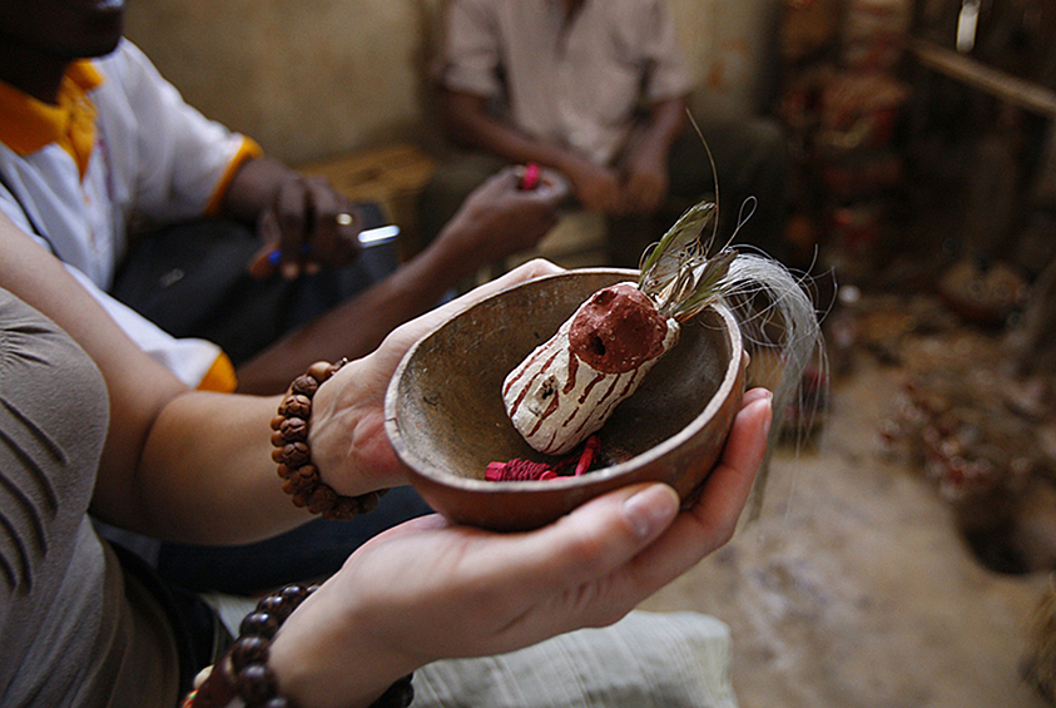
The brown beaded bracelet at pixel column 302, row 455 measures 6.9 centimeters across.
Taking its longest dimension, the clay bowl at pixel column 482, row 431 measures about 16.5 centimeters.
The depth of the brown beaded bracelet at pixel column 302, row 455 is 49.5 centimeters.
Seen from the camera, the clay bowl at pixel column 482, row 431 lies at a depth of 49.1 centimeters.
